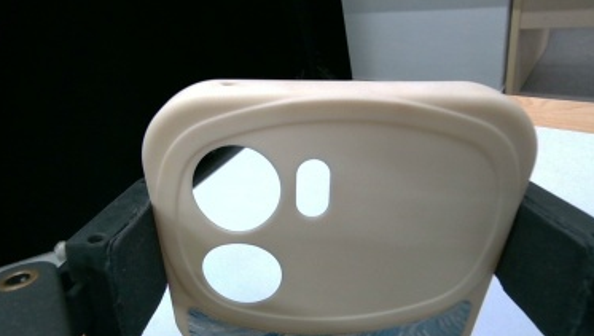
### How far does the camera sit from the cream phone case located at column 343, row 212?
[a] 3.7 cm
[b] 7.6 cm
b

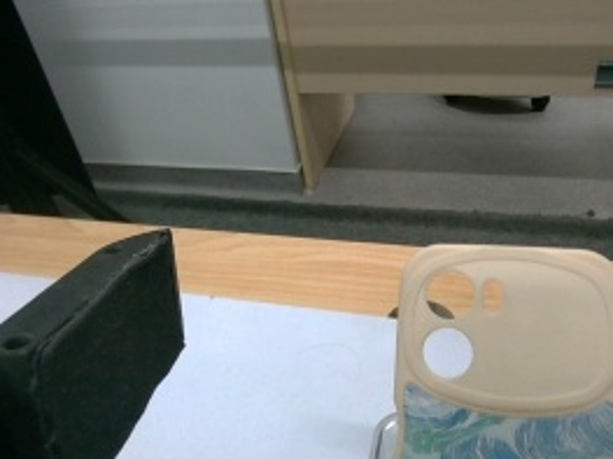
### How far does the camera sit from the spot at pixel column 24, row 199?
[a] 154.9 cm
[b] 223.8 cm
a

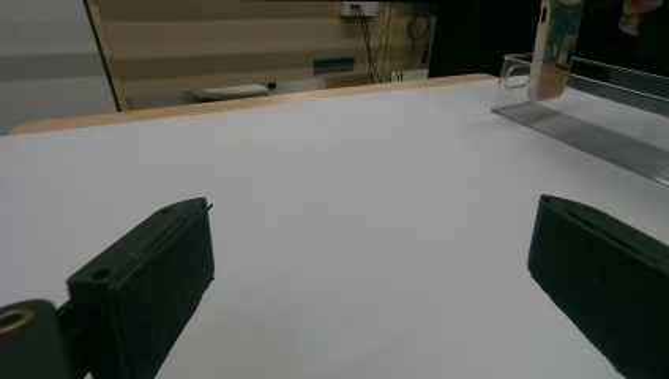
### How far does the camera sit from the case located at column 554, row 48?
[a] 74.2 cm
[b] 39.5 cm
b

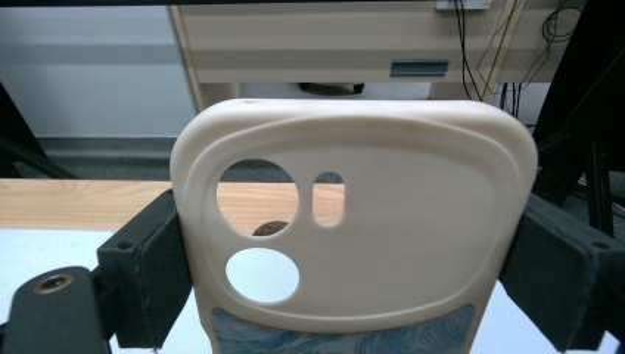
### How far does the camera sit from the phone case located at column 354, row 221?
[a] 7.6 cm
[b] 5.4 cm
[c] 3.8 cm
a

